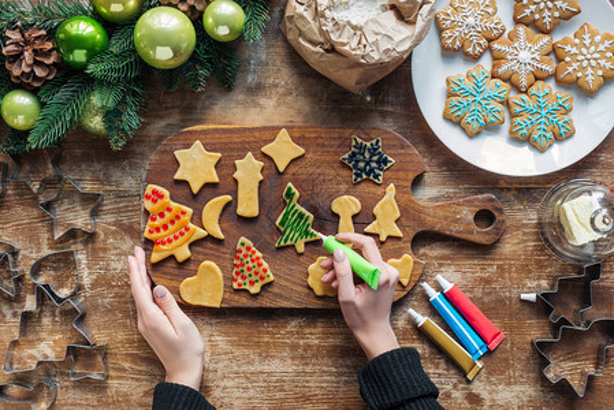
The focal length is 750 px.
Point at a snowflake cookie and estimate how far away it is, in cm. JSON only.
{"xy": [476, 100], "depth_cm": 86.8}
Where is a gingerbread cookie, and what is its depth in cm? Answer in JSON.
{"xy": [168, 226], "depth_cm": 86.6}
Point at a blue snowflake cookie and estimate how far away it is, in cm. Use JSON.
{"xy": [542, 116], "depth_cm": 87.1}
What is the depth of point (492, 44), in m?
0.874
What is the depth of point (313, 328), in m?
0.886
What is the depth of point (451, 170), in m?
0.896
